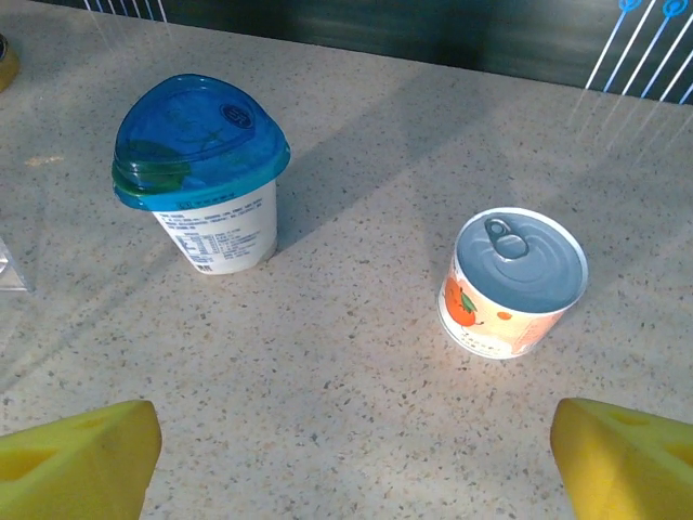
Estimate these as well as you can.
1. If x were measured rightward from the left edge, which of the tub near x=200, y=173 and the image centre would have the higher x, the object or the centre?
The centre.
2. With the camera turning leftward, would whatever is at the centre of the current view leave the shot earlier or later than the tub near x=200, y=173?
Earlier.
